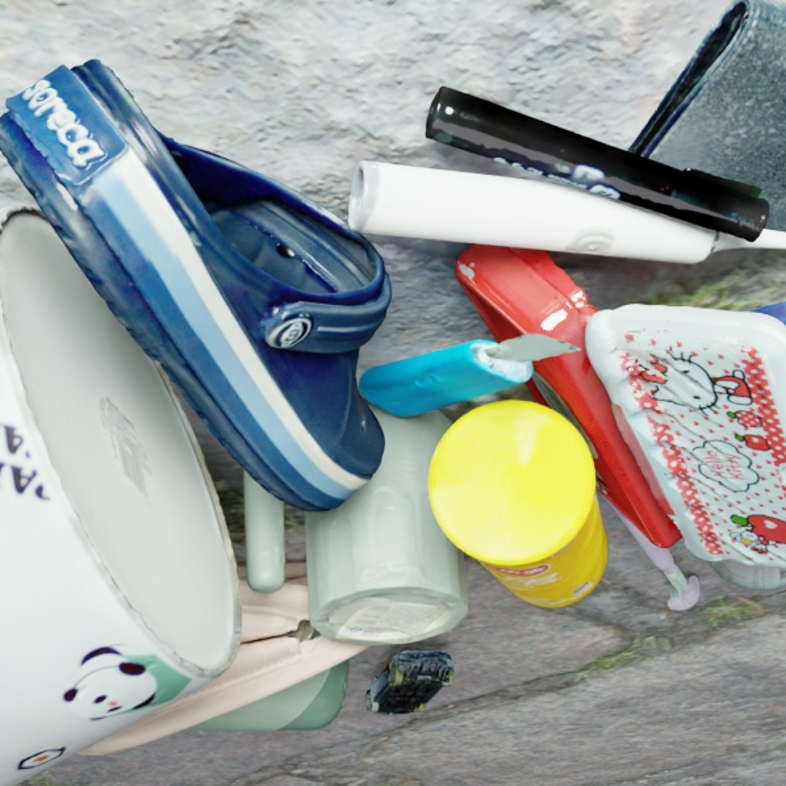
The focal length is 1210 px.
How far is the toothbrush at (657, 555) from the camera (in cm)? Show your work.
Opposite edges: (619, 509), (672, 611)
Physical span across the view ~ 7.4 cm
Span in the image = sqrt((672 - 619)**2 + (611 - 509)**2) = 115 px
Distance = focal length * physical span / span in the image = 1210 * 7.4 / 115 = 77.9 cm
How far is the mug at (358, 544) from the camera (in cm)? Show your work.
Opposite edges: (375, 409), (375, 645)
Physical span across the view ~ 11.9 cm
Span in the image = 645 - 409 = 236 px
Distance = focal length * physical span / span in the image = 1210 * 11.9 / 236 = 61.0 cm
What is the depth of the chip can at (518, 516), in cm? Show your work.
Opposite edges: (532, 401), (532, 605)
Physical span across the view ~ 10.3 cm
Span in the image = 605 - 401 = 204 px
Distance = focal length * physical span / span in the image = 1210 * 10.3 / 204 = 61.1 cm
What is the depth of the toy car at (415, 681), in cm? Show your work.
Opposite edges: (373, 681), (450, 681)
Physical span across the view ~ 6.0 cm
Span in the image = 450 - 373 = 77 px
Distance = focal length * physical span / span in the image = 1210 * 6.0 / 77 = 94.3 cm
